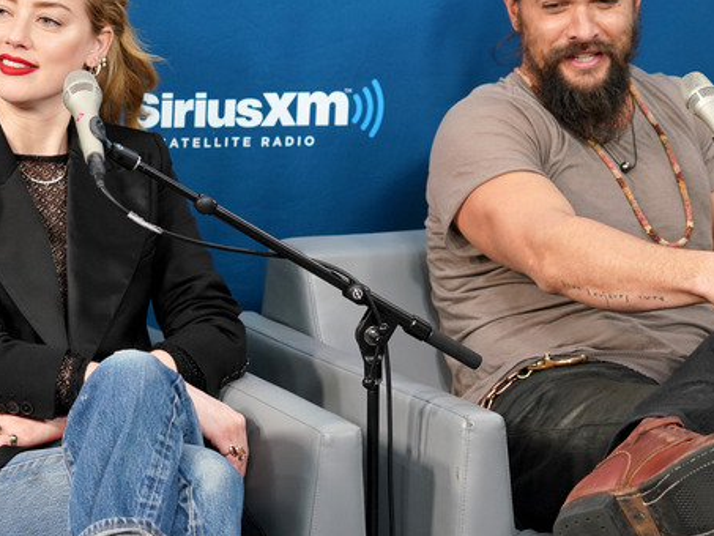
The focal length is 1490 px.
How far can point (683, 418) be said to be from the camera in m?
2.25

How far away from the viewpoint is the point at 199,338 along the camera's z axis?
2566mm

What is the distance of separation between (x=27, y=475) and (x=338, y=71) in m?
1.37

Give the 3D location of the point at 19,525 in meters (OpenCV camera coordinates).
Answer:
(-0.51, 0.39, 2.26)

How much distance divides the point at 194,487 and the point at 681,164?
4.40 ft

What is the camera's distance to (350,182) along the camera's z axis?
3.41m

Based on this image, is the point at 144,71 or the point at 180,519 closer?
the point at 180,519

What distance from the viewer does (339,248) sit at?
301 cm

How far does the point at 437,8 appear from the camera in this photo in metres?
3.40

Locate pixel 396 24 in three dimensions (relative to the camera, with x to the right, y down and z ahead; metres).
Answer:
(0.09, -0.55, 3.37)

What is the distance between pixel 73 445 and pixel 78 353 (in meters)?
0.27

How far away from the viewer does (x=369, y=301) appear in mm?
2238

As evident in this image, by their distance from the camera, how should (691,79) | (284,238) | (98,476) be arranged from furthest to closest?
(284,238), (691,79), (98,476)

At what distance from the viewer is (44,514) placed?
2.25m

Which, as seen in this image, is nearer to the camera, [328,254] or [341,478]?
[341,478]

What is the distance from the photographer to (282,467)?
7.89ft

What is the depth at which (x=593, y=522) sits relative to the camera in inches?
82.7

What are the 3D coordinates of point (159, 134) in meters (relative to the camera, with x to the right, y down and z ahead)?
(-0.39, -0.26, 2.94)

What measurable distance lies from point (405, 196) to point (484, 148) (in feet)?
2.38

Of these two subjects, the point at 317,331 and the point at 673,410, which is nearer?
the point at 673,410

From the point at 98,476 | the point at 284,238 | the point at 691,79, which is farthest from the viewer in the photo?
the point at 284,238

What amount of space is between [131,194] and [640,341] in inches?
38.5

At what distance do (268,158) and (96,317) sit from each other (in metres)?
0.86
